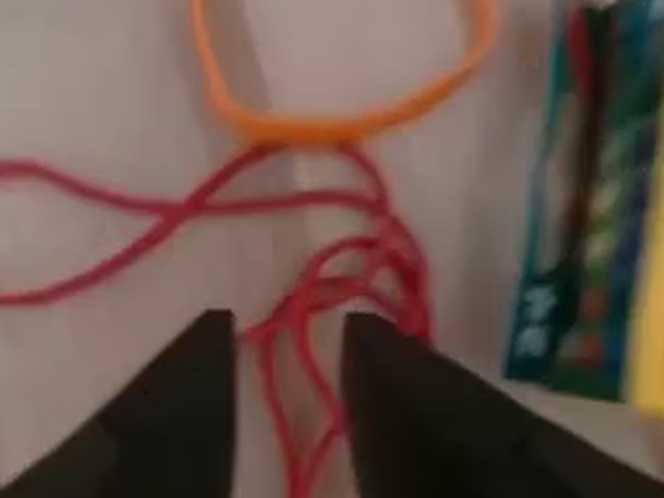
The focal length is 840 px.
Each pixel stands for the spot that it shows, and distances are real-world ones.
Euclidean distance the spot at pixel (533, 398) to the spot at pixel (9, 247) - 93 millimetres.
the spot at pixel (328, 159) camera distance - 147 millimetres.
depth of the spot at pixel (201, 421) - 74 millimetres.
